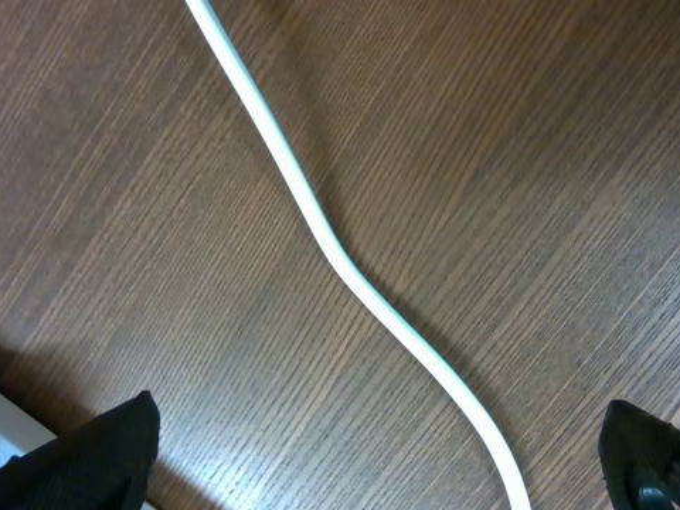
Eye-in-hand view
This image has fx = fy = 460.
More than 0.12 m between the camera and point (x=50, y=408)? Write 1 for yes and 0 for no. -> 1
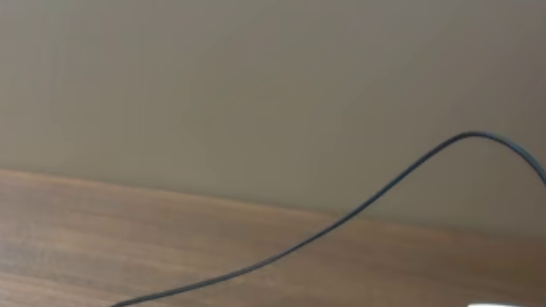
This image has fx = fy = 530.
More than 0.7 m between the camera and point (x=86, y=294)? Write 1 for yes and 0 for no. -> 0
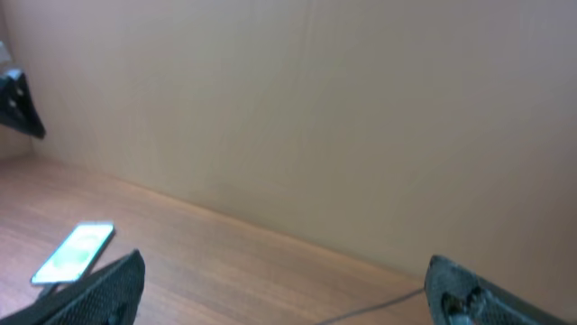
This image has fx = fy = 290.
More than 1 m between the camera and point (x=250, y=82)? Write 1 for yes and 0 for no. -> 0
